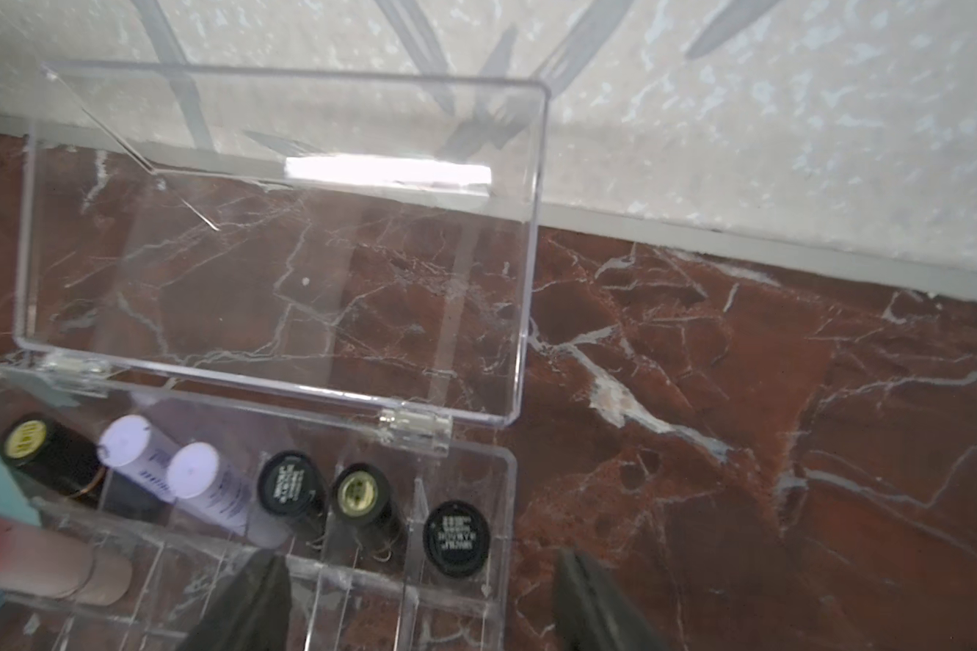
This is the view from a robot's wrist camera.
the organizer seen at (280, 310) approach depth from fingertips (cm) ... 19.4
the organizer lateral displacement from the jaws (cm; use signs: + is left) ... 8.3
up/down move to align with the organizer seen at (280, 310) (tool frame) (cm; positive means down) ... 5.5
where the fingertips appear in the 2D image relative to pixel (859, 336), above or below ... below
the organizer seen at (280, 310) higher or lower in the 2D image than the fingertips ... higher
